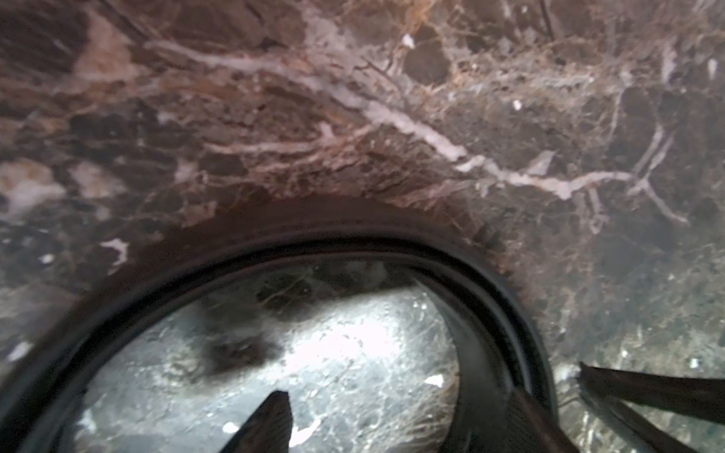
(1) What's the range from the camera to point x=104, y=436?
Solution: 10.9 cm.
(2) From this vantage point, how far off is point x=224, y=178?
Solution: 10.1 cm.
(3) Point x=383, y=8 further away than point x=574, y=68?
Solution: No.
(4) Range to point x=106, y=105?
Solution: 9.1 cm.
